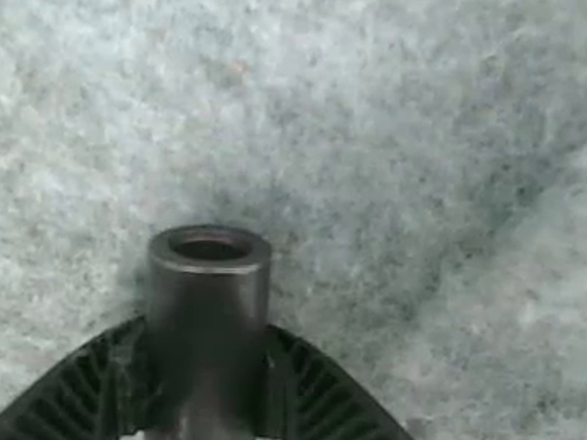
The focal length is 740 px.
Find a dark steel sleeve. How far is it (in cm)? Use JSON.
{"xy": [208, 285], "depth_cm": 10.1}
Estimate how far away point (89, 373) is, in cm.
10.8
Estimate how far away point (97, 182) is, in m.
0.113
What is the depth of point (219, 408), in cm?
10.7
